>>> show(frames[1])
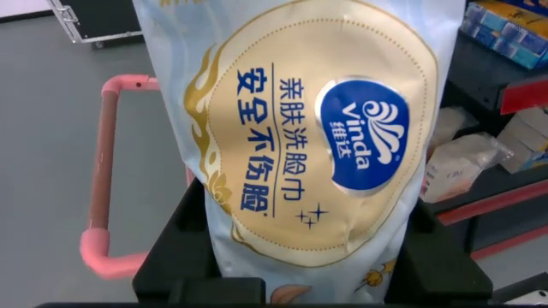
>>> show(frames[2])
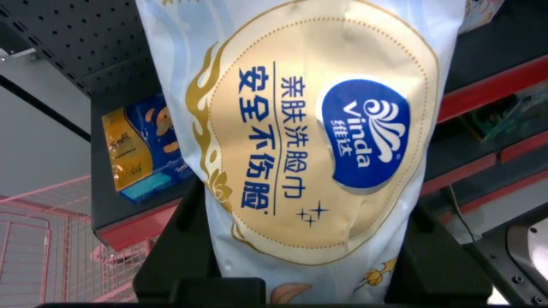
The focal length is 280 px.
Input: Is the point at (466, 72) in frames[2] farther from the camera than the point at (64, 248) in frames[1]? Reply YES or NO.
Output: NO
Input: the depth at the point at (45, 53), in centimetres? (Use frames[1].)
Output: 219.0 cm
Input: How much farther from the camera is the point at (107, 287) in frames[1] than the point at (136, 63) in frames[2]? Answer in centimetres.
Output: 61.6 cm
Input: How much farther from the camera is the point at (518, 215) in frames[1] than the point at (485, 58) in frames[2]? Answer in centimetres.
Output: 71.7 cm
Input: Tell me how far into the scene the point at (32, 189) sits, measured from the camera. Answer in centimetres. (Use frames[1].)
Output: 144.7 cm
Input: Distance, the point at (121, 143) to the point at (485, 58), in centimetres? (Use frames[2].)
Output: 56.6 cm
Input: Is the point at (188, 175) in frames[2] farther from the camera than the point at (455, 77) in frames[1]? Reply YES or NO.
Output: NO
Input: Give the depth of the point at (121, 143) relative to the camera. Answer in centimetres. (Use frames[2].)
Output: 39.9 cm
